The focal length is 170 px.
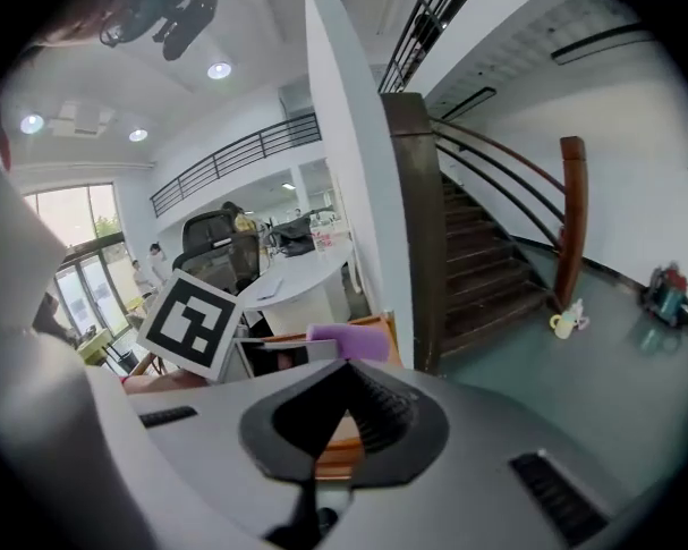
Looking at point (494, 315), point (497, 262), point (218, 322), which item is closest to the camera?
point (218, 322)

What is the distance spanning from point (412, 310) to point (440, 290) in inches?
4.98

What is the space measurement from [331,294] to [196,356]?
136.3 centimetres

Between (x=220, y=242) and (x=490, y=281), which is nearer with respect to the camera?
(x=220, y=242)

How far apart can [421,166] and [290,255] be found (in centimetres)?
89.4

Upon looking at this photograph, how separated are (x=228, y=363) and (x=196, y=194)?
5951 mm

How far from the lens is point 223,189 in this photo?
3.784 meters

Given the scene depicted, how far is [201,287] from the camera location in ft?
0.339

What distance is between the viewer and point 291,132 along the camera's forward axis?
3.504 m

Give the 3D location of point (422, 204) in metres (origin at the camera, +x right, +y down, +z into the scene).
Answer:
(0.235, -0.212, 0.469)

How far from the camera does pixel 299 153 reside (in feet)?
12.070

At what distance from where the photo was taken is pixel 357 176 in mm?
540

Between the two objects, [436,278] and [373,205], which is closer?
[373,205]

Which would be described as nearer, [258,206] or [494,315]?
[494,315]

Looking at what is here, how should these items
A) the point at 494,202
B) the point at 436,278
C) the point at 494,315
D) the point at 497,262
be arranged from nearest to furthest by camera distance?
the point at 436,278, the point at 494,315, the point at 497,262, the point at 494,202

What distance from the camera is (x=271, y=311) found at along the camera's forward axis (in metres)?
0.596

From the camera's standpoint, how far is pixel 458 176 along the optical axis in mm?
2848

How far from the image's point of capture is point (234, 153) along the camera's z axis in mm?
3510

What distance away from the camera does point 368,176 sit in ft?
1.455

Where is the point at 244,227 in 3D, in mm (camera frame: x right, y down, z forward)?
(-580, -277, 902)

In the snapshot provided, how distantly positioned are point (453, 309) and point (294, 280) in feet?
3.529

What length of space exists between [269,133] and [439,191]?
16.433ft

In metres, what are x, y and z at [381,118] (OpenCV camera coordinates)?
(0.103, -0.441, 0.378)
